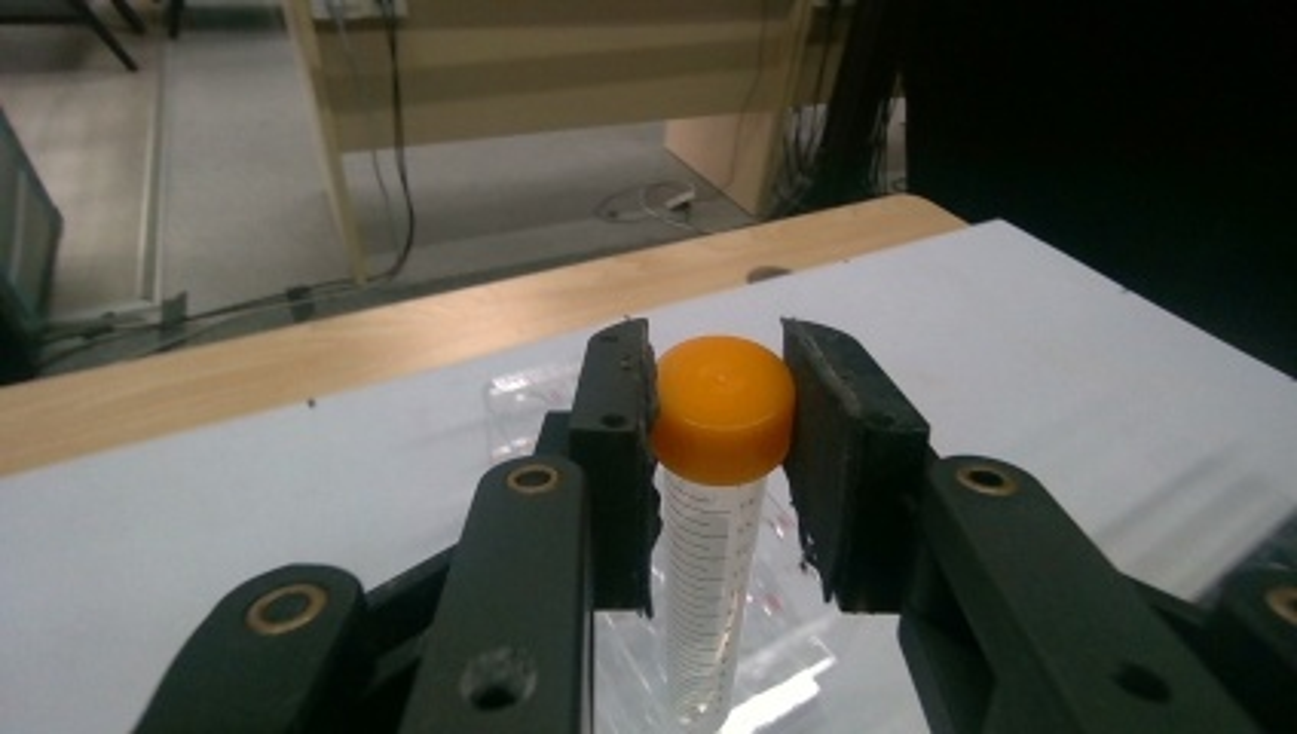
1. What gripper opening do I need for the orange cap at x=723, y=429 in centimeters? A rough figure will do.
2 centimeters
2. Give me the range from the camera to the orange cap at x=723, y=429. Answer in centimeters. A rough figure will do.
8 centimeters
